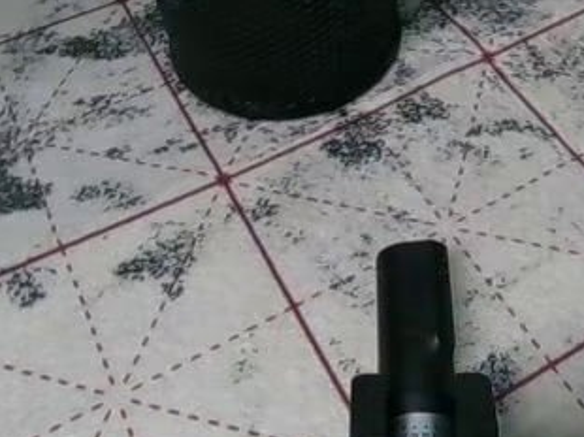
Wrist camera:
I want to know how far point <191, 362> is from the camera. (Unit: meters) Approx. 0.204 m
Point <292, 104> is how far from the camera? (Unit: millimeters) Approx. 241 mm
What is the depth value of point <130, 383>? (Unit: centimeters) Approx. 20.2 cm
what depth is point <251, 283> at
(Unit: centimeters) Approx. 21.5 cm
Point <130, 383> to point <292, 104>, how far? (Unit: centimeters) Approx. 9.8 cm
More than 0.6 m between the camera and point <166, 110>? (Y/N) N
